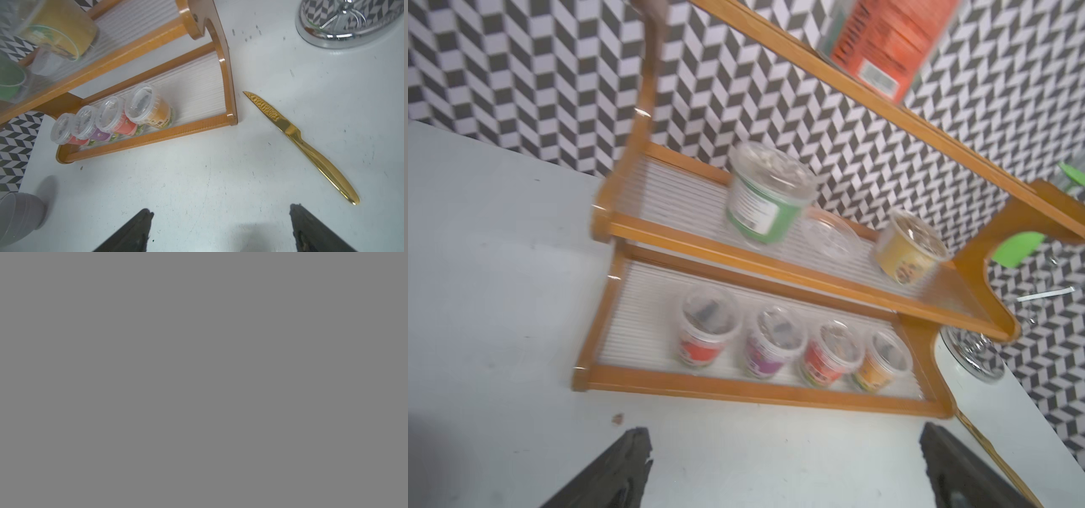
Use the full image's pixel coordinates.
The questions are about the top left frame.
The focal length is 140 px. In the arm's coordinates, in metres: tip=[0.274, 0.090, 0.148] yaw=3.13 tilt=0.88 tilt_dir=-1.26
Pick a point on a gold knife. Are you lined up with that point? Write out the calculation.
Gold knife: at (301, 141)
Where the gripper would land if lowered vertically: (242, 198)
Gap right in the image ~ 0.092 m
Gap up in the image ~ 0.074 m
Image right, in the arm's axes = (cos(yaw), sin(yaw)) = (cos(3.13), sin(3.13)) = (-1.000, 0.012)
Image up, in the arm's axes = (-sin(yaw), cos(yaw)) = (-0.012, -1.000)
Move = gap right * image right + gap up * image up = 0.092 * (-1.000, 0.012) + 0.074 * (-0.012, -1.000) = (-0.093, -0.073) m
Goal = tip + move = (0.274, 0.090) + (-0.093, -0.073) = (0.181, 0.017) m
Distance to move = sqrt((-0.093)**2 + (-0.073)**2) = 0.118 m
Lined up (within 0.02 m)? 0.118 >= 0.02, so no
